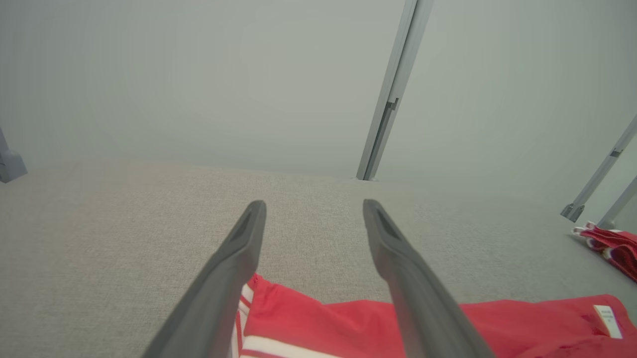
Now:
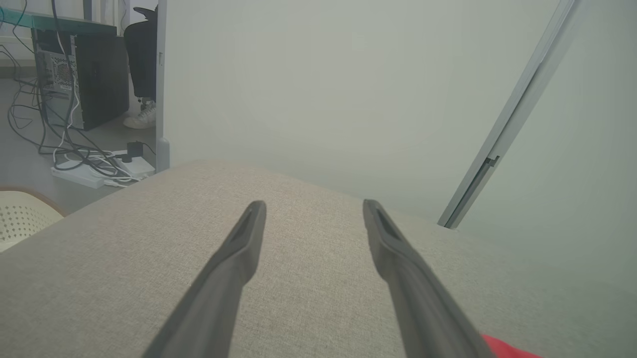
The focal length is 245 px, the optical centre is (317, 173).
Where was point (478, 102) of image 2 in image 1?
[369, 44]
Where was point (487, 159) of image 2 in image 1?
[388, 103]
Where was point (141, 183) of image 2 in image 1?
out of view
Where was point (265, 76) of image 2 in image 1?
[120, 45]
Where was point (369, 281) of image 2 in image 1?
[260, 264]
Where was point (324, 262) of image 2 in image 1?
[201, 258]
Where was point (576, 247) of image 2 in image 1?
[474, 168]
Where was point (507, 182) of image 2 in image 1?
[409, 122]
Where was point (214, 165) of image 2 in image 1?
[57, 171]
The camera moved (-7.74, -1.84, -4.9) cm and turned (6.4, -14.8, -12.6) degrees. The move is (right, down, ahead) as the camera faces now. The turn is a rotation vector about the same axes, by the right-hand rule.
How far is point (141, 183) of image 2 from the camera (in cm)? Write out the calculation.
In image 1: out of view, so can't triangulate
Depth by eye ≈ 37.5 cm
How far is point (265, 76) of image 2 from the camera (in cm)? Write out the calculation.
In image 1: (120, 45)
Lens distortion: too large to triangulate
Depth by eye ≈ 70.1 cm
